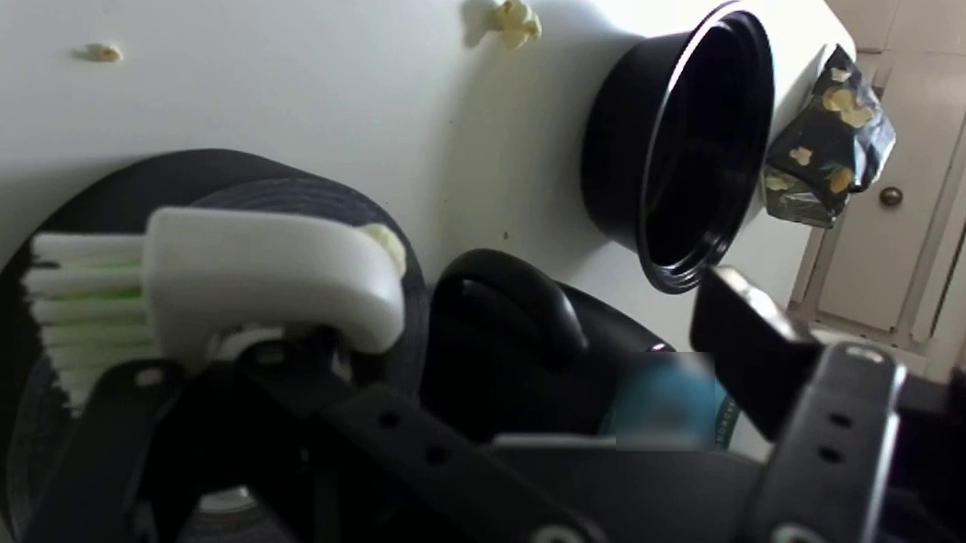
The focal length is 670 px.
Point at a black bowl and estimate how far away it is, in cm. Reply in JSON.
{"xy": [681, 114], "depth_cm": 46.4}
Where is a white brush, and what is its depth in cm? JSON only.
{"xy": [97, 316], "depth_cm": 13.1}
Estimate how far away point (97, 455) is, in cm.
9.0
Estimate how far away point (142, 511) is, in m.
0.083
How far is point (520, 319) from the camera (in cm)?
27.5
